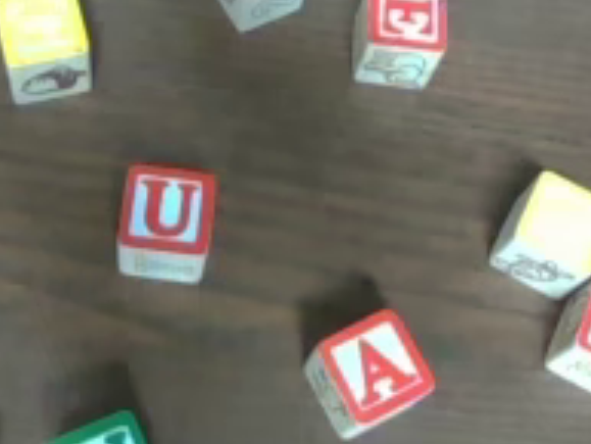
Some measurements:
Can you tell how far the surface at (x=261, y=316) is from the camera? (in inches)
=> 14 inches.
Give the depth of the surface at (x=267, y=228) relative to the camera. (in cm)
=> 37 centimeters.
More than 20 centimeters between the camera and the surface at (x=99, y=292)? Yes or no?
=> Yes.
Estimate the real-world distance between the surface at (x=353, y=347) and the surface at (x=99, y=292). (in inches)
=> 4 inches.
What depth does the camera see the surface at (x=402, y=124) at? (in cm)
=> 39 centimeters.
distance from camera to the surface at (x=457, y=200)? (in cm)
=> 39 centimeters.
